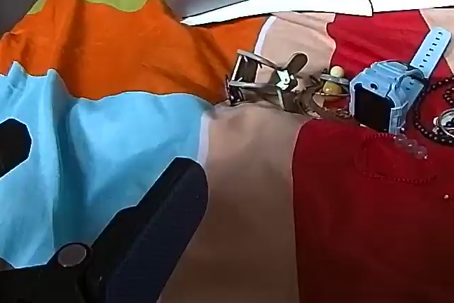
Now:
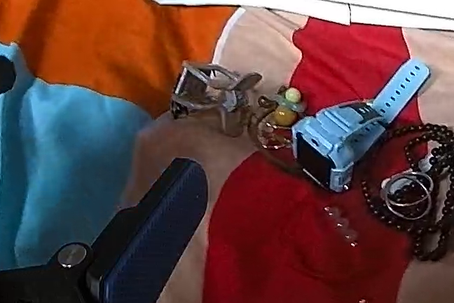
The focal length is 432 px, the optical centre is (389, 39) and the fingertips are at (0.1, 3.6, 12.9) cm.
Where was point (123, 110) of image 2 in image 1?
[183, 103]
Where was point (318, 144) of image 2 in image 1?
[377, 88]
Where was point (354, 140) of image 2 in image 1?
[404, 86]
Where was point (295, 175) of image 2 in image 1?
[355, 126]
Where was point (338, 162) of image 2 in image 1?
[396, 100]
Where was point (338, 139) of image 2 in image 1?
[393, 80]
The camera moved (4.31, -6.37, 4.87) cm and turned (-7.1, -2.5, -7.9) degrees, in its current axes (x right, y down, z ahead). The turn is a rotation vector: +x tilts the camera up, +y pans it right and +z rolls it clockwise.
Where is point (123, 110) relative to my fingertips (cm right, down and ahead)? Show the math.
In image 1: (183, 103)
Lens distortion: too large to triangulate
Depth by eye ≈ 27.2 cm
Right of the camera ≈ -19.6 cm
Down from the camera ≈ 5.2 cm
From the fingertips = (right, down, depth) - fingertips = (-19.6, 5.2, 27.2) - (0.1, 3.6, 12.9) = (-19.7, 1.6, 14.3) cm
If I closed now, would that point be between the fingertips? no
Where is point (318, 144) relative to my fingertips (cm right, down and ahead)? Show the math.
In image 1: (377, 88)
Lens distortion: small
Corrected for the turn = (377, 88) rotated by (7.1, 2.5, 7.9) degrees = (393, 34)
Disparity in y = 34 - 144 = -110 px
Pixels from centre = 34 - 39 = -5 px
Depth = (focal length × move down - pixels from centre × move ahead) / disparity = (432 × (-6.37) - (-5) × 4.87) / (-110) = (-2751.84 - (-24.35)) / (-110) = -2727.49 / (-110) = 24.8 cm
Right of the camera ≈ -4.2 cm
Down from the camera ≈ 6.2 cm
From the fingertips = (right, down, depth) - fingertips = (-4.2, 6.2, 24.8) - (0.1, 3.6, 12.9) = (-4.3, 2.6, 11.9) cm
If I closed now, would that point be between the fingertips? no
